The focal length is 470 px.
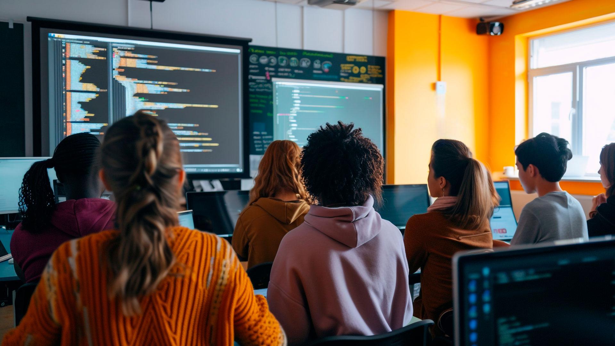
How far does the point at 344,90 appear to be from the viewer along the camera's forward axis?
4.90 m

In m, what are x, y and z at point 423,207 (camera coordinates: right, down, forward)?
(0.75, 0.22, 3.03)

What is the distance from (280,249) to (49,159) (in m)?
0.89

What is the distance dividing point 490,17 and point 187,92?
137 inches

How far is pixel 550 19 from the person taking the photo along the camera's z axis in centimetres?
482

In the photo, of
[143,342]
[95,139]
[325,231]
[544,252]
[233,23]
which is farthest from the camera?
[233,23]

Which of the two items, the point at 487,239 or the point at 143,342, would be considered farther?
the point at 487,239

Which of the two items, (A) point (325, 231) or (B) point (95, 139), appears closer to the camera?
(A) point (325, 231)

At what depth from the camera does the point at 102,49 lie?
148 inches

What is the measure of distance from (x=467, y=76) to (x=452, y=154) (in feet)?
12.2

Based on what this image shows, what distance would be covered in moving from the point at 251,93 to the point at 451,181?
9.38 feet

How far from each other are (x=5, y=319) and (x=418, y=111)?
13.5 ft

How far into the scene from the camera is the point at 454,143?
205 centimetres

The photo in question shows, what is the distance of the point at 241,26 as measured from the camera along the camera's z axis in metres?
4.41

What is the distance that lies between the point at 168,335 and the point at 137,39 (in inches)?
139

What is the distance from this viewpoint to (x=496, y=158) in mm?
5465

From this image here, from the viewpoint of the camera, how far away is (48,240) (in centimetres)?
157

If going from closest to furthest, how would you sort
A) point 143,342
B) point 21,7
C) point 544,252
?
point 544,252 < point 143,342 < point 21,7

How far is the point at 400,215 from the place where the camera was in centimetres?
296

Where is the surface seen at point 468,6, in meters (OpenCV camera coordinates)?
(1.66, -1.71, 4.86)

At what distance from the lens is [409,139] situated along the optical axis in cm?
509

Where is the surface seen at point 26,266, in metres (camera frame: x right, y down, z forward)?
(-0.96, 0.32, 1.60)

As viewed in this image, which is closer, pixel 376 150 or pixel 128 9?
pixel 376 150
